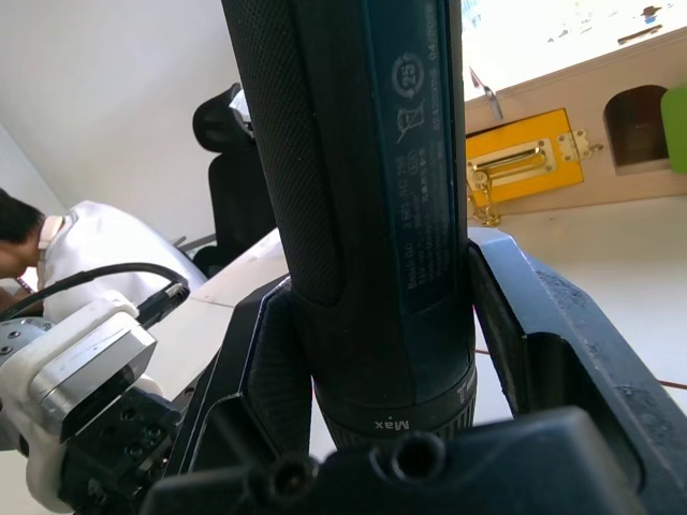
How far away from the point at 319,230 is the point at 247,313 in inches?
0.95

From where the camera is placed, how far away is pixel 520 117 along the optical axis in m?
0.349

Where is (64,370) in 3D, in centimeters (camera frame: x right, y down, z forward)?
(-9.8, 4.1, 14.6)

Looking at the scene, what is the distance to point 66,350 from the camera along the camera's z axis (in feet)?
0.490

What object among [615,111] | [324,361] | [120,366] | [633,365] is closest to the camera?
[633,365]

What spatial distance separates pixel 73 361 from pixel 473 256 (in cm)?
14.6

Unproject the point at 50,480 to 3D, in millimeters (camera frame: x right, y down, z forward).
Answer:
(-121, 93, 171)

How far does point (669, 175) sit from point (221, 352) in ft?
1.262

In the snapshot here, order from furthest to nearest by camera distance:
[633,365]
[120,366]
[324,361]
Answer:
[120,366] > [324,361] > [633,365]

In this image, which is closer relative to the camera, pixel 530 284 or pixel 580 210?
pixel 530 284

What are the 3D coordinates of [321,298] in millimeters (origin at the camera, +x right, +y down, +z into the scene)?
(-4, 7, 70)

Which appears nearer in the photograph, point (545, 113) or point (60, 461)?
point (60, 461)

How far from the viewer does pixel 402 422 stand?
0.264ft

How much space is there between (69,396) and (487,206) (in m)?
0.365

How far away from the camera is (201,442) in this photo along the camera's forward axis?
0.057 metres

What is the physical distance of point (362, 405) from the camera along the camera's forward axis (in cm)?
8.0

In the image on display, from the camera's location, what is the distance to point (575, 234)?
13.66 inches

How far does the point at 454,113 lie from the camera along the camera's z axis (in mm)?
62

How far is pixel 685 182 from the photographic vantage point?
1.062 ft

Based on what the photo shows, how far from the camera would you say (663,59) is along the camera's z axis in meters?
0.281

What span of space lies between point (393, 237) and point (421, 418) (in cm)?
3.9

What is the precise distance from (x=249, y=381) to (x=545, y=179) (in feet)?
1.219

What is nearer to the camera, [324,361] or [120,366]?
[324,361]
